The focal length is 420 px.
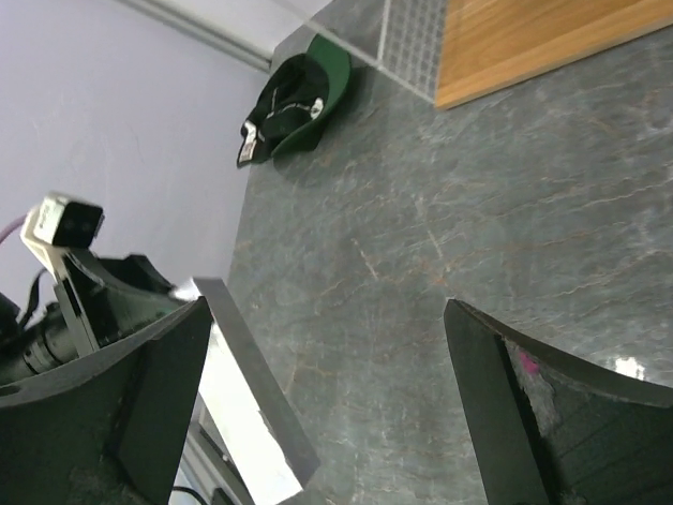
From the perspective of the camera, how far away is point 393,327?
1.285 ft

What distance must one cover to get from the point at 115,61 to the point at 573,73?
0.702 meters

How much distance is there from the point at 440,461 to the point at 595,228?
204 millimetres

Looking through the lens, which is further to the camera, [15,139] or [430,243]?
[15,139]

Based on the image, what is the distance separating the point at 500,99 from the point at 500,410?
0.308 meters

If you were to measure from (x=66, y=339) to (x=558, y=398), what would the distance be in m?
0.354

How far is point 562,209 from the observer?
0.938ft

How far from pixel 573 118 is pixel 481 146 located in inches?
2.91

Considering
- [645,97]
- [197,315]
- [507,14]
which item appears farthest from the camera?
[507,14]

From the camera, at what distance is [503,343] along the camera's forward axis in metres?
0.102

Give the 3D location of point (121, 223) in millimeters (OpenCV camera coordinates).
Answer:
(-370, -50, 714)

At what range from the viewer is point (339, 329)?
0.457 meters

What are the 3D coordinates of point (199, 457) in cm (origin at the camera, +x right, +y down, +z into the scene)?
(-22.9, 34.3, 69.4)

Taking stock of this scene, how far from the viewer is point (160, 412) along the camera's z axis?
10.6cm

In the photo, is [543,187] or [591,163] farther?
[543,187]

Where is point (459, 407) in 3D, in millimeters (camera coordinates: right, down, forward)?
(94, 119, 319)

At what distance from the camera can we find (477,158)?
35.3 cm

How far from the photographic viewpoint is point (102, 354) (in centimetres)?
9.5

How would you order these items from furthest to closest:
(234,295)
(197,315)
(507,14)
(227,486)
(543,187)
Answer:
(234,295) → (227,486) → (507,14) → (543,187) → (197,315)

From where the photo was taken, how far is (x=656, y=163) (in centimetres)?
24.6

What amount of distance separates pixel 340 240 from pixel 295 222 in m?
0.118

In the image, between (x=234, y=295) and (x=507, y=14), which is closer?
(x=507, y=14)

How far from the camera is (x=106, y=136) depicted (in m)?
0.695
